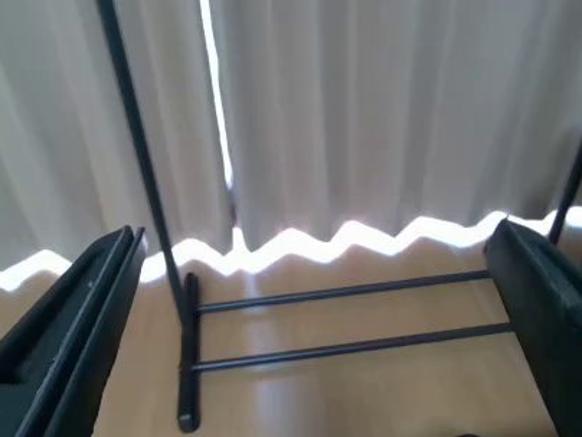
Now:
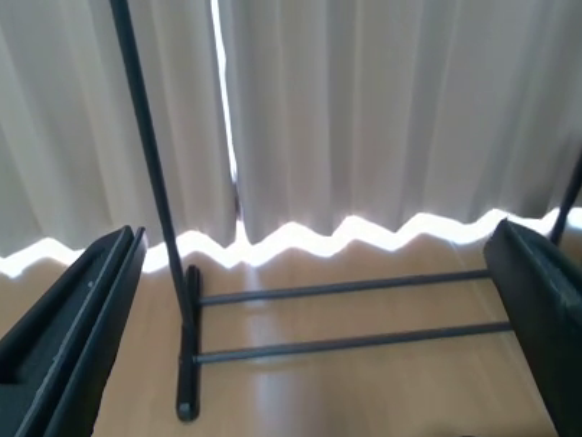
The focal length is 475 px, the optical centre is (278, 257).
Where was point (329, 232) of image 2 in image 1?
[327, 238]
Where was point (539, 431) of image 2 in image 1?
[539, 428]
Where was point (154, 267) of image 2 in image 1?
[151, 277]
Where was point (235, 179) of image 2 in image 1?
[231, 186]
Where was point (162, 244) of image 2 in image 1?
[158, 253]
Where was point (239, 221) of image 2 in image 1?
[237, 228]
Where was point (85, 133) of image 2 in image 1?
[80, 143]
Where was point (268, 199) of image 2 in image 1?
[265, 206]
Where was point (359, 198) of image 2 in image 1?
[357, 202]
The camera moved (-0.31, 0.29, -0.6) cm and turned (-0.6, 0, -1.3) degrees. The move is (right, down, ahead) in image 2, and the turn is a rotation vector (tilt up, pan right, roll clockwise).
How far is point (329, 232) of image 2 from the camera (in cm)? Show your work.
Match in image 1: (327, 238)
Lens distortion: small
Corrected for the turn = (327, 238) rotated by (0.6, 0, 1.3) degrees = (327, 234)
Parallax in x = 327 − 329 = -2 px, too small to triangulate
Depth by eye ≈ 117.3 cm
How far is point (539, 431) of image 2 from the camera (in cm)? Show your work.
Match in image 1: (539, 428)
Lens distortion: small
Corrected for the turn = (539, 428) rotated by (0.6, 0, 1.3) degrees = (534, 428)
Parallax in x = 534 − 539 = -5 px, too small to triangulate
Depth by eye ≈ 79.2 cm
